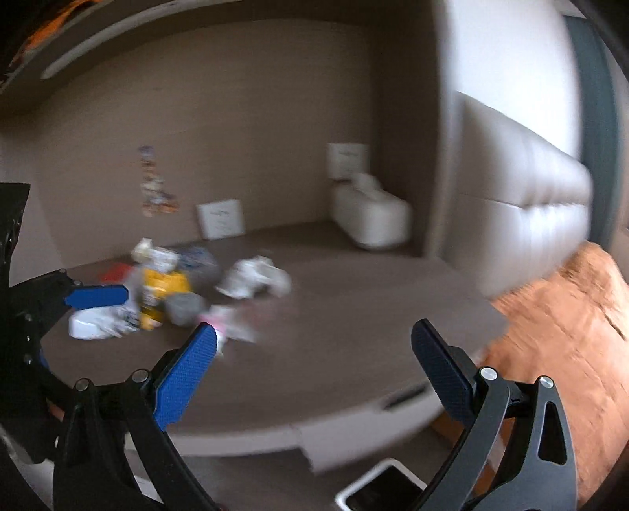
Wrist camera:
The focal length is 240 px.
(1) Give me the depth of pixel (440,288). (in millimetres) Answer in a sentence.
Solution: From the viewpoint of this photo, pixel (440,288) is 349 millimetres away.
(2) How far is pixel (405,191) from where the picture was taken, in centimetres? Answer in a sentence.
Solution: Measured from the camera, pixel (405,191) is 44.5 centimetres away.
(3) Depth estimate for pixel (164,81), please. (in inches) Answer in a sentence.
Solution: In this image, the depth of pixel (164,81) is roughly 12.7 inches.
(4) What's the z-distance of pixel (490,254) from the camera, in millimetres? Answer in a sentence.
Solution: Relative to the camera, pixel (490,254) sits at a depth of 523 millimetres.
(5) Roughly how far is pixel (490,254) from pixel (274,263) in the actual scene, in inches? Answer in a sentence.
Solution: Taking depth into account, pixel (490,254) and pixel (274,263) are 21.8 inches apart.
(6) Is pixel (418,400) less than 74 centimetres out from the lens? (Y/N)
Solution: Y
